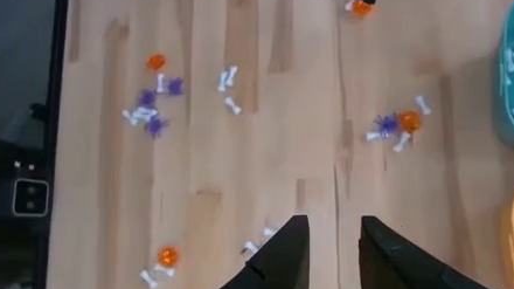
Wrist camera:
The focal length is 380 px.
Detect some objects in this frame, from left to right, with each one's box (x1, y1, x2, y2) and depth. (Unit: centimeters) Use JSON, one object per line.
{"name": "purple plastic spider", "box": [138, 89, 157, 109], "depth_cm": 47.9}
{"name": "purple plastic spider", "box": [145, 116, 169, 139], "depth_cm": 47.1}
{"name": "purple plastic spider", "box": [167, 77, 185, 96], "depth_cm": 47.4}
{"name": "purple plastic spider", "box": [374, 113, 400, 138], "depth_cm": 42.1}

